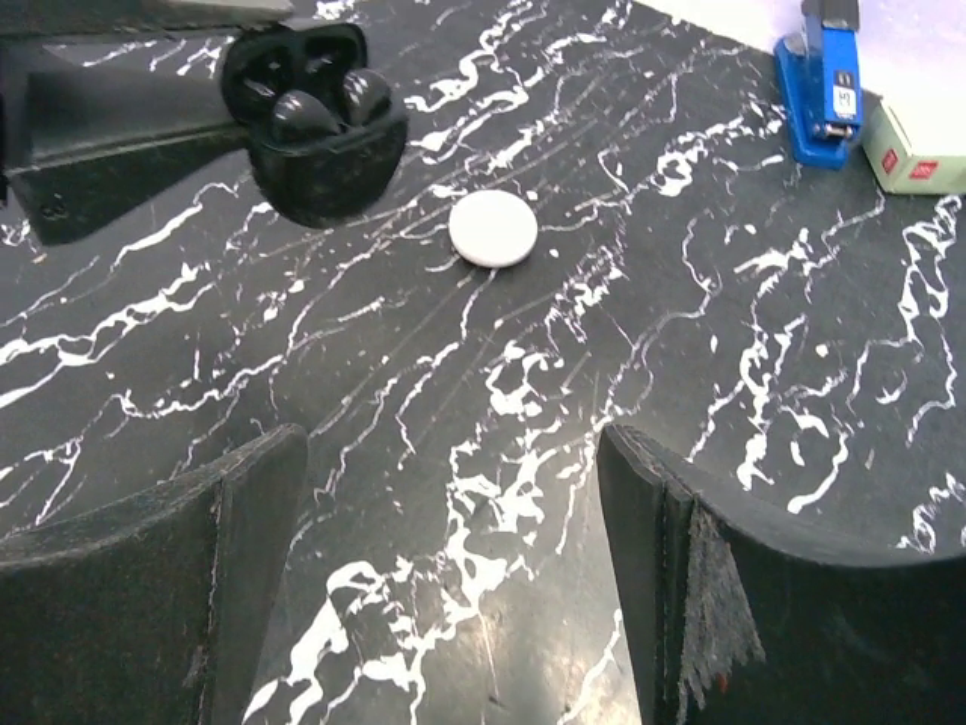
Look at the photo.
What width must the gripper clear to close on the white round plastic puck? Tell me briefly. 1.9 inches, roughly.
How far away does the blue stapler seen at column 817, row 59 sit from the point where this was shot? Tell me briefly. Estimated at 15.9 inches.
